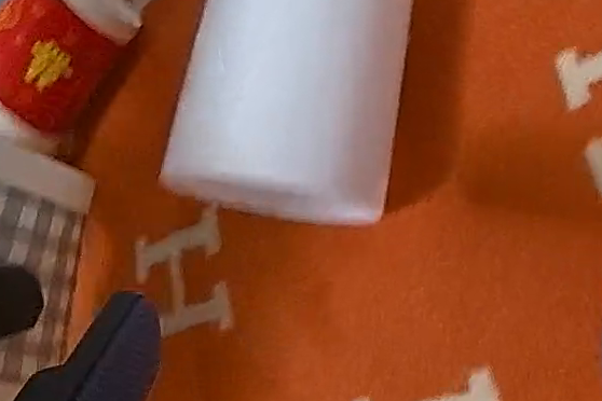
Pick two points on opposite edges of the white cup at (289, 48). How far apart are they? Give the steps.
True span ~ 6.0 cm
Edges: (199, 28), (401, 73)
Apparent span = sqrt((401 - 199)**2 + (73 - 28)**2) = 207 px
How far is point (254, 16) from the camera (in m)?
0.177
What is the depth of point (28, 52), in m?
0.244
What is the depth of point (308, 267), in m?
0.211
